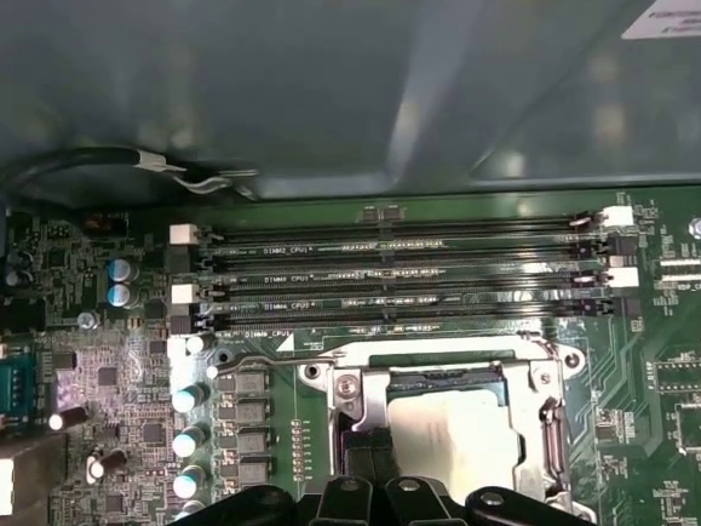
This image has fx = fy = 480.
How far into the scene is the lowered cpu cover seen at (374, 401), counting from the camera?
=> Approx. 6.5 in
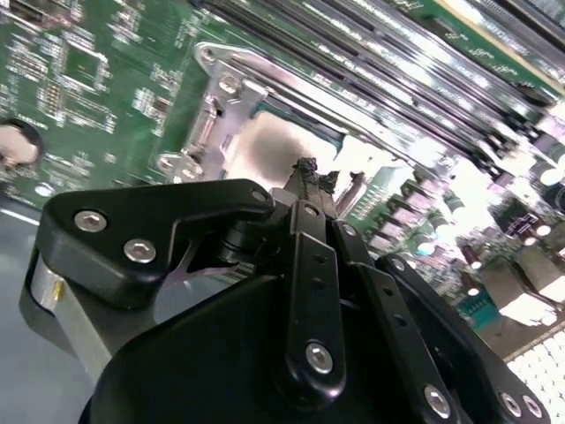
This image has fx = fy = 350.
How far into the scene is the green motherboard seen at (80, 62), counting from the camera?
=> Approx. 5.7 in
